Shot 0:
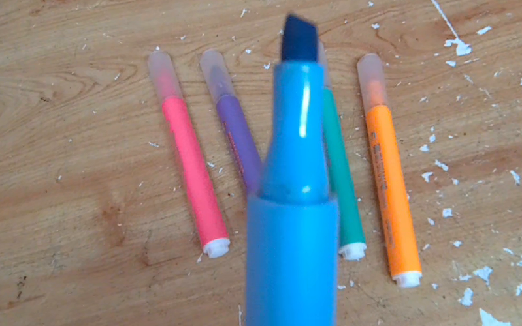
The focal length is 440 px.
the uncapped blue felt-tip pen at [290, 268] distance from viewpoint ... 66 millimetres
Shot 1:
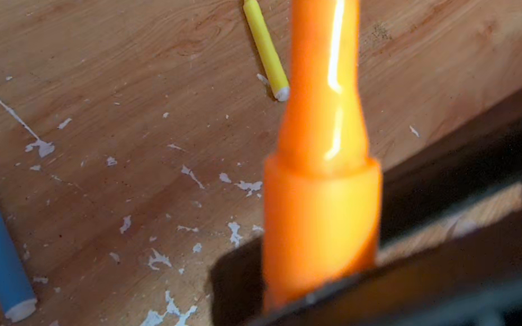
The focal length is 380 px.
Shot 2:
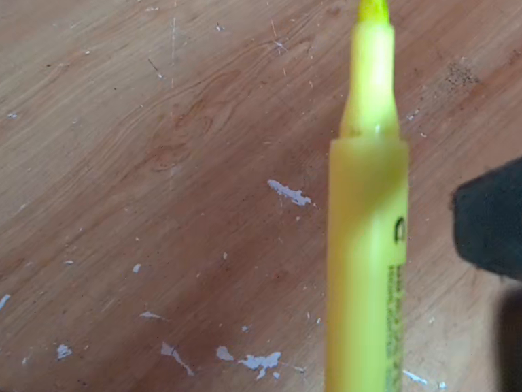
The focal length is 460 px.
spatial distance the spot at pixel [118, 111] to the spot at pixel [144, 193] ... 58 millimetres
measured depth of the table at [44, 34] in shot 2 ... 343 millimetres
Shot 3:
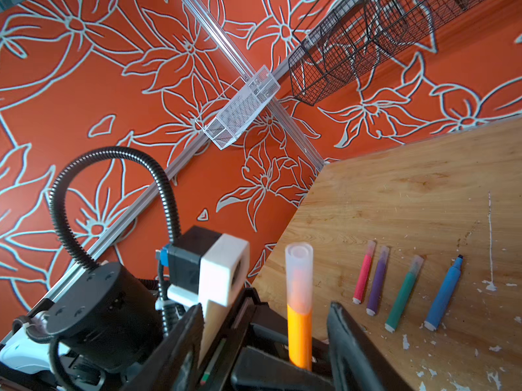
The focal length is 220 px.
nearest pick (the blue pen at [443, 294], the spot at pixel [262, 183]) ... the blue pen at [443, 294]
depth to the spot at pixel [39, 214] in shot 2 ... 288 millimetres
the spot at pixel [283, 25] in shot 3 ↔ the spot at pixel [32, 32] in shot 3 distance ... 646 millimetres
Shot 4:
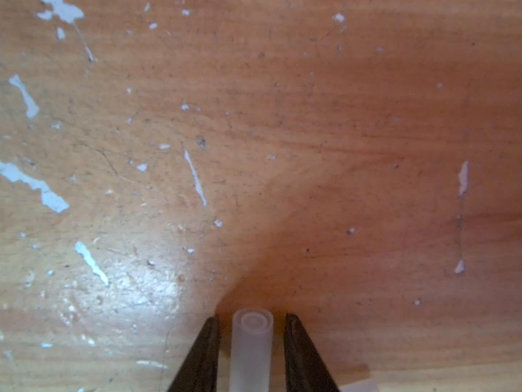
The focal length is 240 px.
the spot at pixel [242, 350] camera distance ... 91 millimetres
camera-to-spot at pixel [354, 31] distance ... 89 millimetres
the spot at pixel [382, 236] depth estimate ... 98 millimetres
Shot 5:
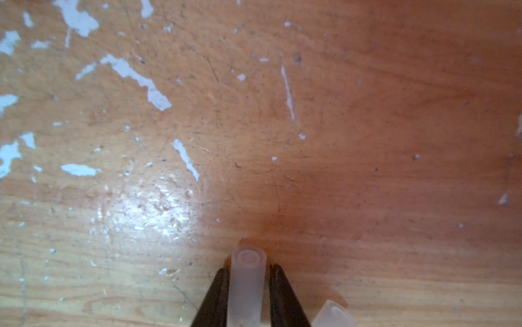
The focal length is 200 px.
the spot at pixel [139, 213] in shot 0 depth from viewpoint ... 264 millimetres
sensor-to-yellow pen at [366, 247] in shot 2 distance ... 74 millimetres
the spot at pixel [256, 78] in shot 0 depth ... 294 millimetres
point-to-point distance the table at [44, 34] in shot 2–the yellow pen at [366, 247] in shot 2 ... 328 millimetres
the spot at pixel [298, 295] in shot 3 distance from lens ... 125 millimetres
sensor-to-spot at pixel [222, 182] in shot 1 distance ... 293 millimetres
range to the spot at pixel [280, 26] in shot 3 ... 625 millimetres
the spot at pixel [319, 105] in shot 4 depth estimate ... 91 millimetres
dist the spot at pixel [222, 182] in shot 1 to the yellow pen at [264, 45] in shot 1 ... 120 millimetres
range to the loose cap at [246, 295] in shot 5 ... 94 millimetres
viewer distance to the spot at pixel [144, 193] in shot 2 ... 285 millimetres
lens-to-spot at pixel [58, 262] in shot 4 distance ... 92 millimetres
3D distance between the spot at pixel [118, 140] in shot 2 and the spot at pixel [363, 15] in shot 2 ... 247 millimetres
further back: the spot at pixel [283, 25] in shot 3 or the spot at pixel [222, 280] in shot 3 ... the spot at pixel [283, 25] in shot 3
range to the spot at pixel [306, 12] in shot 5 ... 81 millimetres
